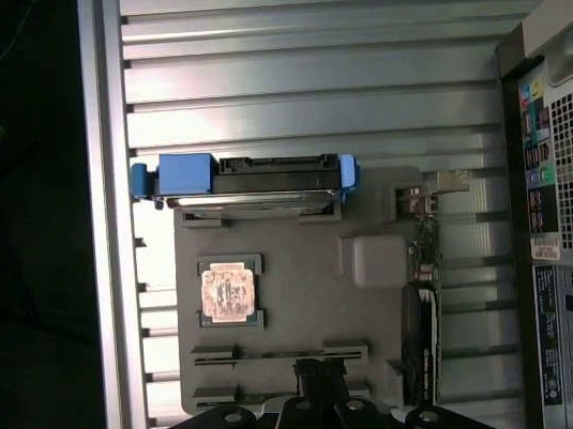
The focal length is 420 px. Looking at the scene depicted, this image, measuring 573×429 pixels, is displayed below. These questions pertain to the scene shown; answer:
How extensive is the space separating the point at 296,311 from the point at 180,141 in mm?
179

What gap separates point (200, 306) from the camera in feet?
1.173

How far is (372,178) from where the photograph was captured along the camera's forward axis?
364mm

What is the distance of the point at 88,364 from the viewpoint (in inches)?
46.82

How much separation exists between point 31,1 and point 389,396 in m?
1.473

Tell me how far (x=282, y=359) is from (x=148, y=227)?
0.164 metres

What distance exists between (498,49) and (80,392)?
130.5cm

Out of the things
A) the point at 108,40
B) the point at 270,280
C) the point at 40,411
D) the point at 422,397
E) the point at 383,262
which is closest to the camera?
the point at 383,262

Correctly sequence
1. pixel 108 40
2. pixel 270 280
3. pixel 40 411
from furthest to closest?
pixel 40 411 → pixel 108 40 → pixel 270 280

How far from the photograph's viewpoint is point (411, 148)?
1.228 feet

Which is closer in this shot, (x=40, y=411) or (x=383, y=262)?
(x=383, y=262)

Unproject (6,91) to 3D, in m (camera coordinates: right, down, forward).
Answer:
(-0.810, -0.356, 1.248)

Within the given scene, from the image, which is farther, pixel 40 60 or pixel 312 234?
pixel 40 60

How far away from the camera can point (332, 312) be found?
35.6 cm

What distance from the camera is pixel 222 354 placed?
335 mm

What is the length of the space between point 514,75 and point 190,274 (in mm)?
319

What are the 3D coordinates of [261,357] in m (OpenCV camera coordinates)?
(-0.021, 0.120, 0.347)

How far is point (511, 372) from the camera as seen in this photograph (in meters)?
0.361

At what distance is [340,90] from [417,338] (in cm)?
22.1

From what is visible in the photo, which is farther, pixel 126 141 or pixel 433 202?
pixel 126 141

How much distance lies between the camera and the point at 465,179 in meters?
0.245

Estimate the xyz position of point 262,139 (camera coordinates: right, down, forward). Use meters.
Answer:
(-0.021, -0.066, 0.376)

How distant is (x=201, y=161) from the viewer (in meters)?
0.215
